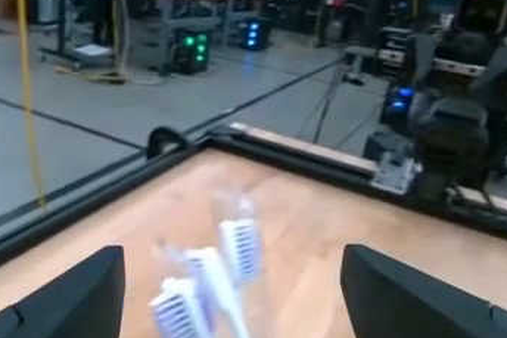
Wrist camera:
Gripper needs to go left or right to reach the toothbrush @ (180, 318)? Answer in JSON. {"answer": "left"}
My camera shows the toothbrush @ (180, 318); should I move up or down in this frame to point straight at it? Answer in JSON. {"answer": "down"}
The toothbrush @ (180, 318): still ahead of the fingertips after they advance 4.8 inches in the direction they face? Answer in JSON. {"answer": false}
